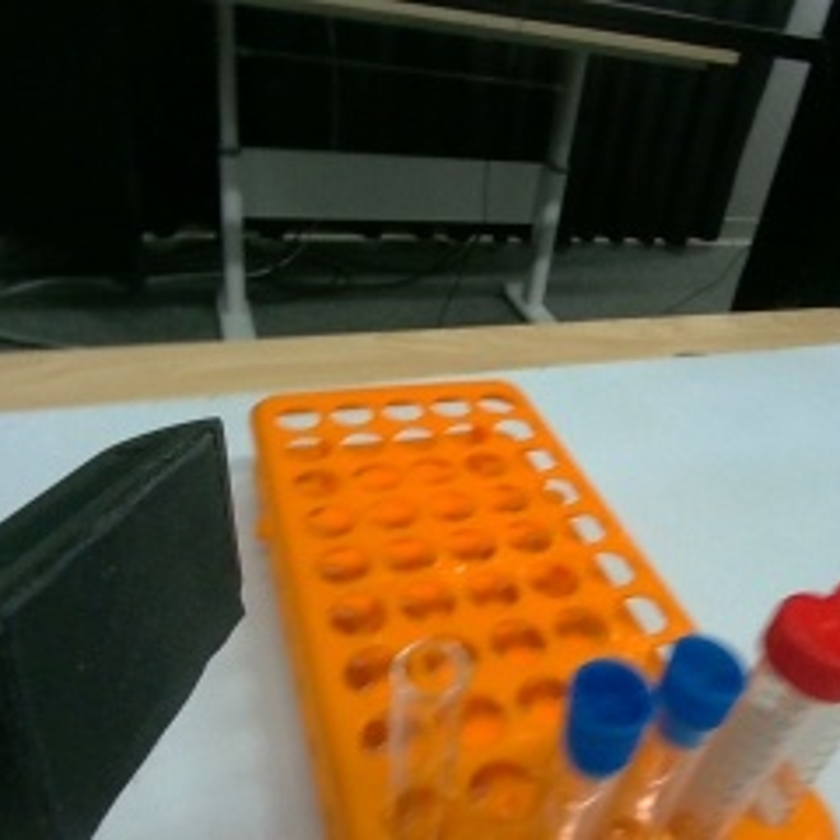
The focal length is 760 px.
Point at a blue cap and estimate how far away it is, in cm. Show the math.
Pixel: (610, 705)
Endpoints: (604, 776), (615, 658)
Span in pixels = √((615 − 604)² + (776 − 658)²) = 119 px
Real span ≈ 2.1 cm
Distance = focal length × real span ÷ span in pixels = 760 × 2.1 ÷ 119 = 13.4 cm
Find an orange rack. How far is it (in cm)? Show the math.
Pixel: (439, 530)
Endpoints: (285, 624), (669, 595)
Span in pixels = √((669 − 285)² + (624 − 595)²) = 385 px
Real span ≈ 12.8 cm
Distance = focal length × real span ÷ span in pixels = 760 × 12.8 ÷ 385 = 25.3 cm
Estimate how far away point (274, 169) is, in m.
1.618
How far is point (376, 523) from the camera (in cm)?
27.9
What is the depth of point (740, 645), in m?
0.319
